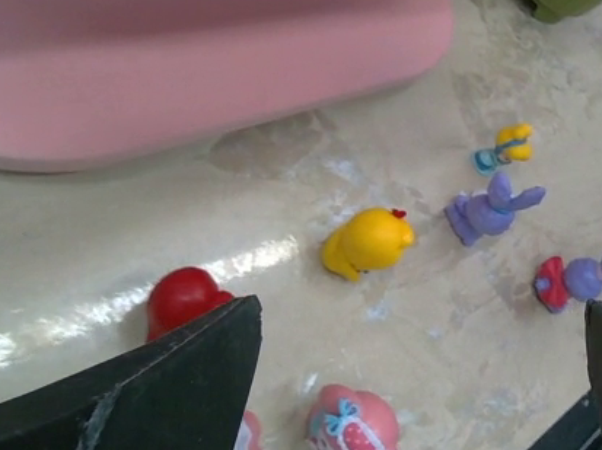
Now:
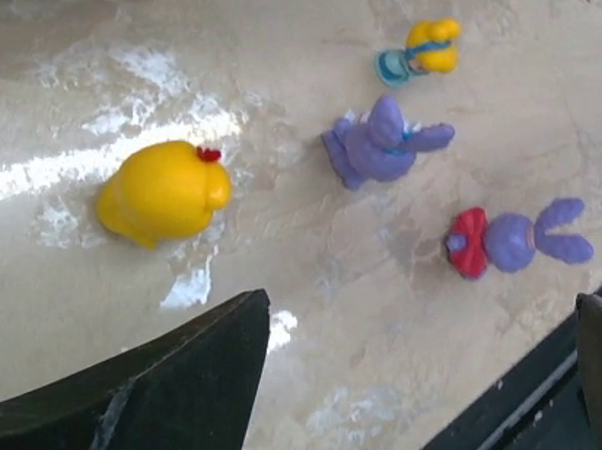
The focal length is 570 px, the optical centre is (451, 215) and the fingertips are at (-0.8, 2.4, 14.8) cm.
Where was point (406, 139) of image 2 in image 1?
[512, 201]
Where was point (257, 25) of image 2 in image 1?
[399, 139]
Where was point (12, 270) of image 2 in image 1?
[282, 294]
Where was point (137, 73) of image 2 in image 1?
[336, 173]
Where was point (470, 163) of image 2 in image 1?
[544, 227]
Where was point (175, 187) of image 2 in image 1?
[383, 232]
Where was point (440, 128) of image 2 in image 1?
[536, 190]
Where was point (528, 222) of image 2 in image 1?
[595, 262]
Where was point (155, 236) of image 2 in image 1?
[362, 271]
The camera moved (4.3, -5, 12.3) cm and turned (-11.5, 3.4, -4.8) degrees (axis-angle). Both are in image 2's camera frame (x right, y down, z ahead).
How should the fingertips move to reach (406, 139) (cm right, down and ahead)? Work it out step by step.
In image 1: (512, 201)
Lens distortion: small
With the camera's turn undone = (512, 201) rotated by (11.5, -3.4, 4.8) degrees = (485, 89)
Parallax in x = 485 - 406 = 79 px
Pixels from centre = 485 - 451 = 34 px
Depth = (focal length * move right - pixels from centre * move ahead) / parallax = (570 * 4.3 - 34 * 12.3) / 79 = (2451 - 418.2) / 79 = 2032.8 / 79 = 25.7 cm
Right of the camera = (x - centre x) * depth / focal length = (406 - 451) * 25.7 / 570 = -2.0 cm
Down from the camera = (y - centre y) * depth / focal length = (139 - 215) * 25.7 / 570 = -3.4 cm
From the fingertips = (right, down, depth) - fingertips = (-2.0, -3.4, 25.7) - (-0.8, 2.4, 14.8) = (-1.2, -5.8, 10.9) cm
Between the fingers? no
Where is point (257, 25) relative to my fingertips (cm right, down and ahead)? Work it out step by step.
In image 1: (399, 139)
Lens distortion: small
With the camera's turn undone = (399, 139) rotated by (11.5, -3.4, 4.8) degrees = (373, 11)
Parallax in x = 373 - 257 = 116 px
Pixels from centre = 373 - 451 = -78 px
Depth = (focal length * move right - pixels from centre * move ahead) / parallax = (570 * 4.3 - (-78) * 12.3) / 116 = (2451 - (-959.4)) / 116 = 3410.4 / 116 = 29.4 cm
Right of the camera = (x - centre x) * depth / focal length = (257 - 451) * 29.4 / 570 = -10.0 cm
Down from the camera = (y - centre y) * depth / focal length = (25 - 215) * 29.4 / 570 = -9.8 cm
From the fingertips = (right, down, depth) - fingertips = (-10.0, -9.8, 29.4) - (-0.8, 2.4, 14.8) = (-9.2, -12.2, 14.6) cm
Between the fingers? no
